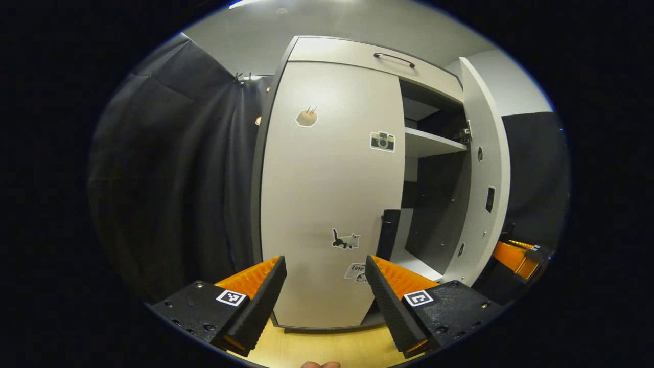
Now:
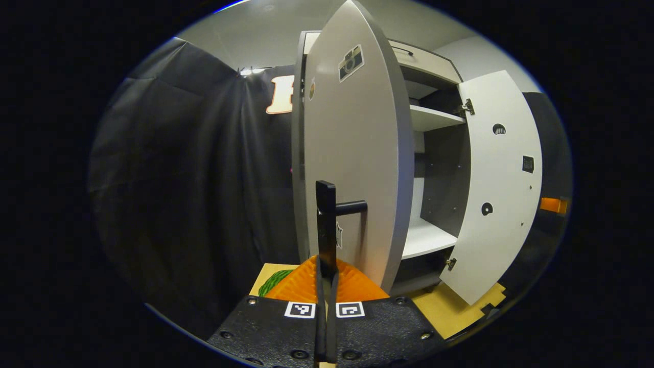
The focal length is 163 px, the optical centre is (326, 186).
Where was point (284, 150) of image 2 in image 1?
hidden
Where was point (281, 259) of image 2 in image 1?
hidden
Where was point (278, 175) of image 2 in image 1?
hidden
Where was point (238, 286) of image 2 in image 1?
hidden
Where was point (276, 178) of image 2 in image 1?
hidden
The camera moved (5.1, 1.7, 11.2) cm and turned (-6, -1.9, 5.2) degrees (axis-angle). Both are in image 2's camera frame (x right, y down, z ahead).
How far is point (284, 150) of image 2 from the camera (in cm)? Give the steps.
Same point in image 1: hidden, so can't triangulate
Estimated depth ≈ 78.4 cm
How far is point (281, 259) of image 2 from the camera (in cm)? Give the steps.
Same point in image 1: hidden, so can't triangulate
Estimated depth ≈ 87.6 cm
